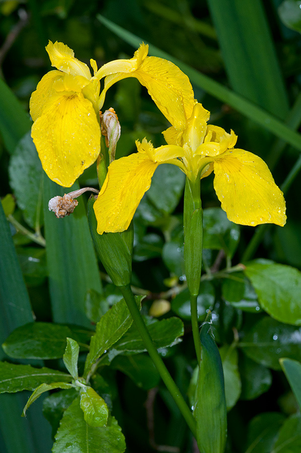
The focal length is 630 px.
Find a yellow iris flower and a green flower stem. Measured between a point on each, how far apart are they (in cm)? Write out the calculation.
Yellow iris flower: at (195, 162), depth ≈ 33.3 cm
Green flower stem: at (193, 251), depth ≈ 32.1 cm
Gap across the image ≈ 4.7 cm
Depth gap = 33.3 − 32.1 = 1.2 cm
Distance = √(gap across the image² + depth gap²) = √(4.7² + 1.2²) = 4.9 cm
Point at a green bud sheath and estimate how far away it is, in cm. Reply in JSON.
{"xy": [113, 249], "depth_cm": 31.2}
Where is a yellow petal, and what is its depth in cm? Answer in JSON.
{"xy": [67, 137], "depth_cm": 29.1}
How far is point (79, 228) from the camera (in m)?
0.396
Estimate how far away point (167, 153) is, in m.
0.323
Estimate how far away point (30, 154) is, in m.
0.433
